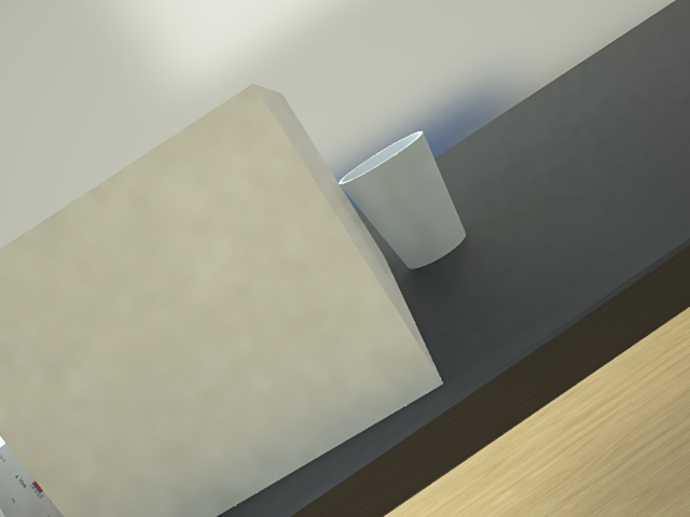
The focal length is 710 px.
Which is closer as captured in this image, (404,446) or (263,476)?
(404,446)

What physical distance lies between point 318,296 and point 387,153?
0.27 metres

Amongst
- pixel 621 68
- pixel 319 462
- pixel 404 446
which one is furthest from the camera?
pixel 621 68

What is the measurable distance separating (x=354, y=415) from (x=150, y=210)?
14.0 centimetres

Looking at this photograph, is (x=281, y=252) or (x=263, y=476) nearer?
(x=281, y=252)

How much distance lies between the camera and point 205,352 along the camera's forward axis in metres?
0.34

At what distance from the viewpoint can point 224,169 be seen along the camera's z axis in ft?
1.06

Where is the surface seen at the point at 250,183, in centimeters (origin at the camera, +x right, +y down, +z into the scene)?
(-4.4, -3.5, 32.6)

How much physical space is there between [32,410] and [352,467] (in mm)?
159

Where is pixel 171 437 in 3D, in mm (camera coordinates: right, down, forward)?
(-86, 89, 351)

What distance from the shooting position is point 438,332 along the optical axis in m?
0.41

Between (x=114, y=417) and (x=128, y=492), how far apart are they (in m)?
0.04

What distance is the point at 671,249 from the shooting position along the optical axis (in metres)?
0.34

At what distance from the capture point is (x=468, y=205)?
63.9 cm

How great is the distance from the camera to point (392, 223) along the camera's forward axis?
537 millimetres

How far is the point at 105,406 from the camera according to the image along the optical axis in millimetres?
346

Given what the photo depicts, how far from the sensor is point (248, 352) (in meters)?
0.34
